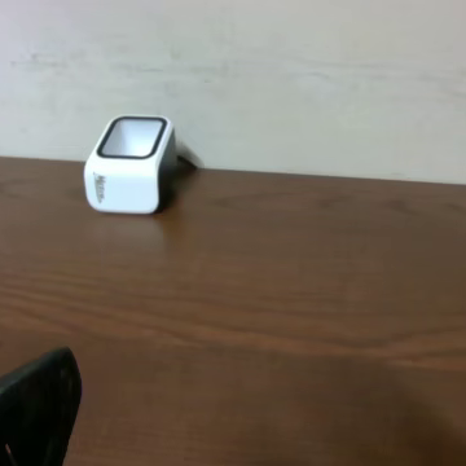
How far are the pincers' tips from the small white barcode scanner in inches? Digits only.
17.0
